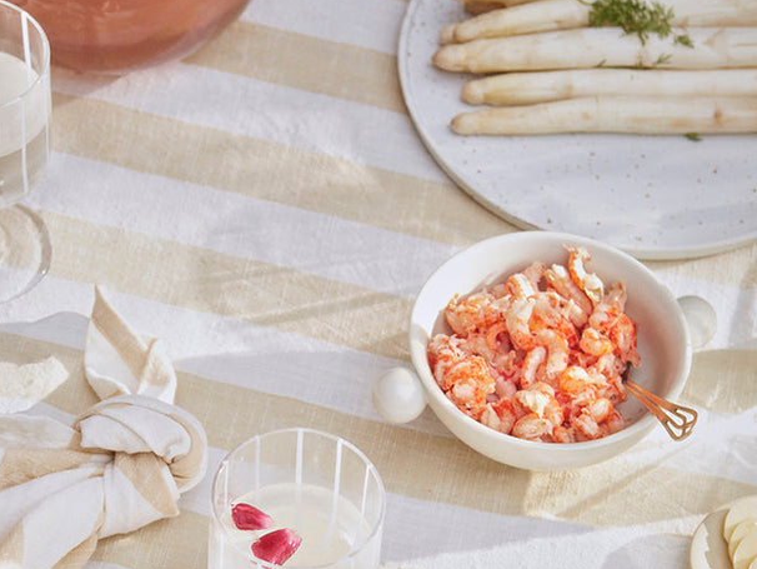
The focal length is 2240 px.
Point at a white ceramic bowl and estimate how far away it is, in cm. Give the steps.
Location: (641, 308)
Edges: (412, 314), (688, 368)
Span in the image = sqrt((688 - 412)^2 + (368 - 314)^2) = 281 px
Physical span ≈ 14.5 cm
Depth = focal length * physical span / span in the image = 2240 * 14.5 / 281 = 115.6 cm
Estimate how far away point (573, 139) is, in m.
1.289
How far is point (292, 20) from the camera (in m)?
1.354
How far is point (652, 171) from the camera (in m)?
1.274
